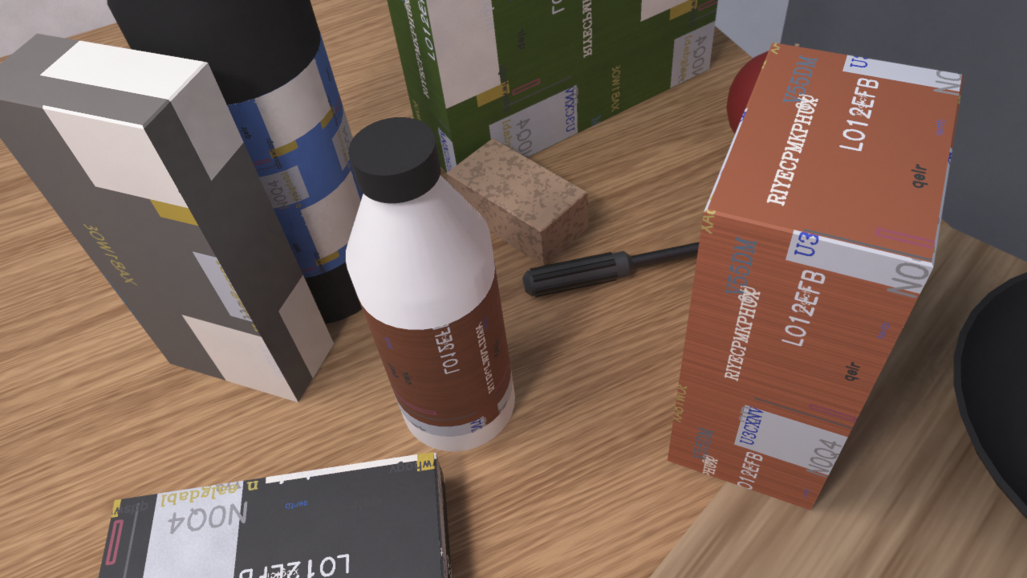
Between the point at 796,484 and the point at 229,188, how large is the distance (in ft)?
0.87

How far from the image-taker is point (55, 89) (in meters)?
0.29

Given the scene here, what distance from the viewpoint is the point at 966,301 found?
411 mm

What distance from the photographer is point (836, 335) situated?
0.844 feet

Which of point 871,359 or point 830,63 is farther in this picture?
point 830,63

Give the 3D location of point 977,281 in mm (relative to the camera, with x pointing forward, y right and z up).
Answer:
(419, 245, 4)

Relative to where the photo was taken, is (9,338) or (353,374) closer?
(353,374)

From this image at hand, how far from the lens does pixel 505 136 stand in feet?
1.60

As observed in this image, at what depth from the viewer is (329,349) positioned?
426mm

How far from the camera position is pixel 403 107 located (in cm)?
55.5

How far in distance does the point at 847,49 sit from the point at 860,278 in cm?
81.0

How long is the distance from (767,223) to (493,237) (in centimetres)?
25.1

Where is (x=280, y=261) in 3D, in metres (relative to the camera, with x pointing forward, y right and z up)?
(0.363, -0.107, 0.013)

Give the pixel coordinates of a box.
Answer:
[809, 263]

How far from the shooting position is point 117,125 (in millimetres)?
272

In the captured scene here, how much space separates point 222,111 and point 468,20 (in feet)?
0.53

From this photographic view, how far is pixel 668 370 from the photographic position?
402 millimetres

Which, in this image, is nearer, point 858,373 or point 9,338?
point 858,373
